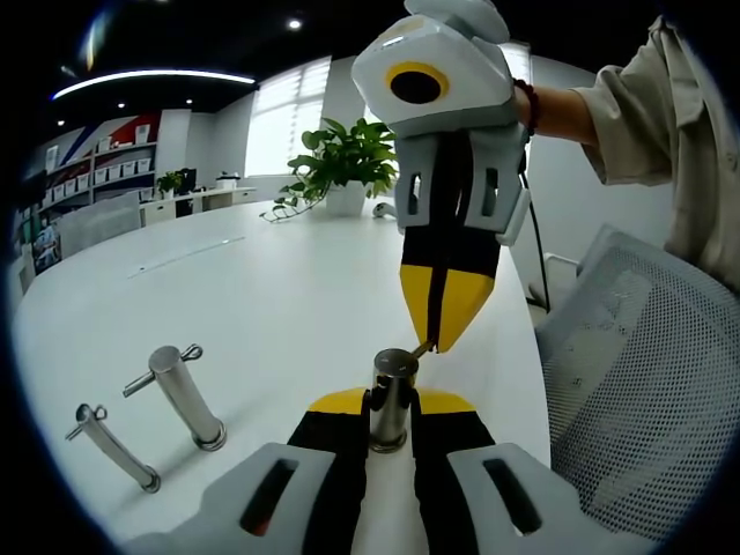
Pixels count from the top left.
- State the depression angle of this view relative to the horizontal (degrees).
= 23
